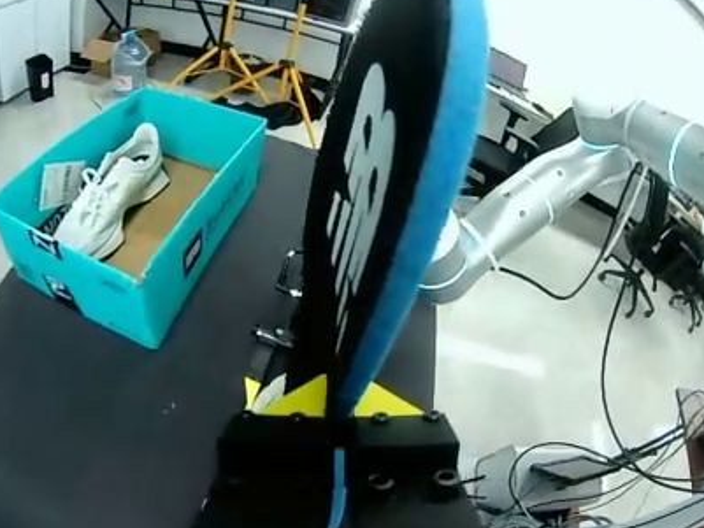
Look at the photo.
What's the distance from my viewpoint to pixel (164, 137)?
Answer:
65.7cm
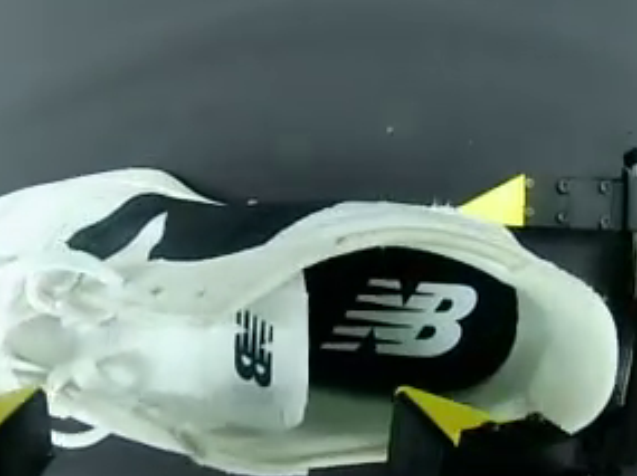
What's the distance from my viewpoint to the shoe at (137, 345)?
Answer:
13.6cm
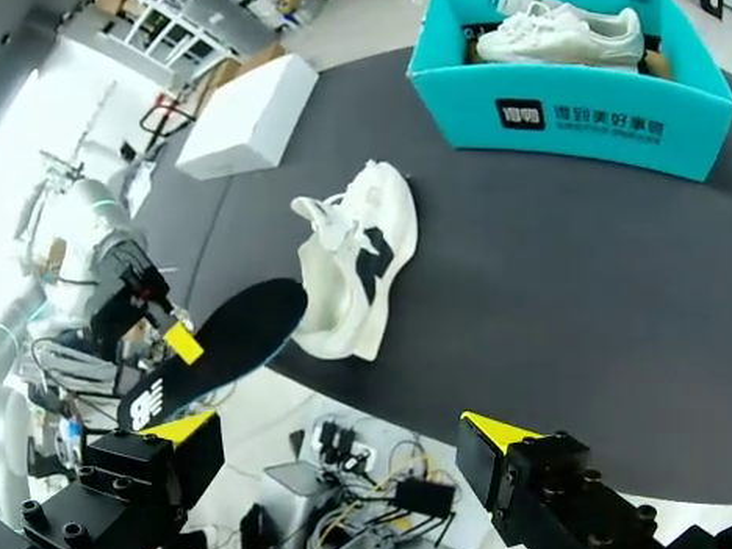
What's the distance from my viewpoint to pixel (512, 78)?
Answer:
29.3cm
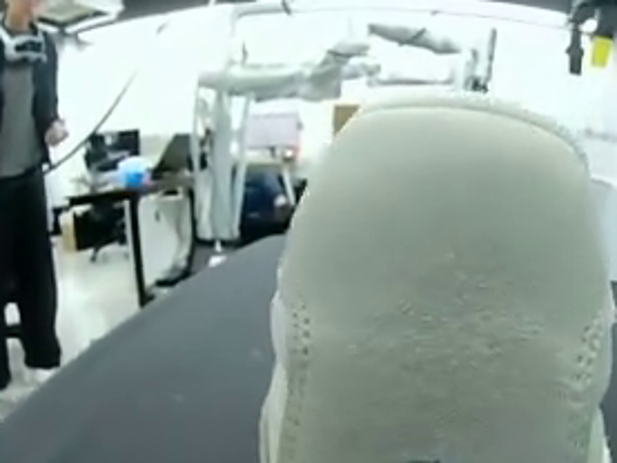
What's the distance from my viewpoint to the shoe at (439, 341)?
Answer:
6.2cm
